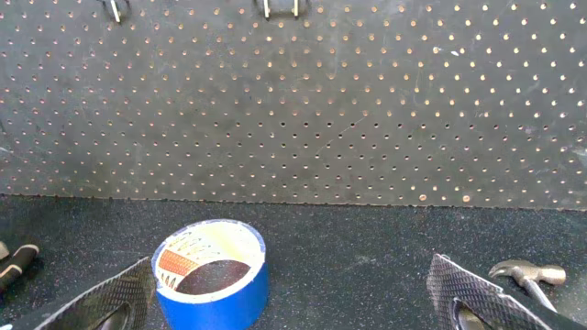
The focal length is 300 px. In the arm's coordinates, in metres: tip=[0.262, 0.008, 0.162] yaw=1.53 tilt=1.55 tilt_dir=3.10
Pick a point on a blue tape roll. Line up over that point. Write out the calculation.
Blue tape roll: at (211, 271)
Spot straight below the gripper: below the picture
Error right in the picture ~ -0.082 m
Error up in the picture ~ 0.130 m
Picture right, in the arm's axes = (cos(yaw), sin(yaw)) = (cos(1.53), sin(1.53)) = (0.041, 0.999)
Picture up, in the arm's axes = (-sin(yaw), cos(yaw)) = (-0.999, 0.041)
Move = error right * picture right + error up * picture up = -0.082 * (0.041, 0.999) + 0.130 * (-0.999, 0.041) = (-0.133, -0.077) m
Goal = tip + move = (0.262, 0.008) + (-0.133, -0.077) = (0.129, -0.069) m
Distance to move = sqrt((-0.133)**2 + (-0.077)**2) = 0.154 m
Lined up already (within 0.02 m)? 0.154 >= 0.02, so no
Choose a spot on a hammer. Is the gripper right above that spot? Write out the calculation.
Hammer: at (526, 273)
Spot straight below the gripper: below the picture
Error right in the picture ~ 0.205 m
Error up in the picture ~ 0.115 m
Picture right, in the arm's axes = (cos(yaw), sin(yaw)) = (cos(1.53), sin(1.53)) = (0.041, 0.999)
Picture up, in the arm's axes = (-sin(yaw), cos(yaw)) = (-0.999, 0.041)
Move = error right * picture right + error up * picture up = 0.205 * (0.041, 0.999) + 0.115 * (-0.999, 0.041) = (-0.106, 0.210) m
Goal = tip + move = (0.262, 0.008) + (-0.106, 0.210) = (0.156, 0.218) m
Distance to move = sqrt((-0.106)**2 + 0.210**2) = 0.235 m
Lined up (within 0.02 m)? 0.235 >= 0.02, so no
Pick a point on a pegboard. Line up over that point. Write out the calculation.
Pegboard: at (303, 109)
Spot straight below the gripper: below the picture
Error right in the picture ~ 0.008 m
Error up in the picture ~ 0.248 m
Picture right, in the arm's axes = (cos(yaw), sin(yaw)) = (cos(1.53), sin(1.53)) = (0.041, 0.999)
Picture up, in the arm's axes = (-sin(yaw), cos(yaw)) = (-0.999, 0.041)
Move = error right * picture right + error up * picture up = 0.008 * (0.041, 0.999) + 0.248 * (-0.999, 0.041) = (-0.247, 0.018) m
Goal = tip + move = (0.262, 0.008) + (-0.247, 0.018) = (0.015, 0.026) m
Distance to move = sqrt((-0.247)**2 + 0.018**2) = 0.248 m
Lined up already (within 0.02 m)? 0.248 >= 0.02, so no
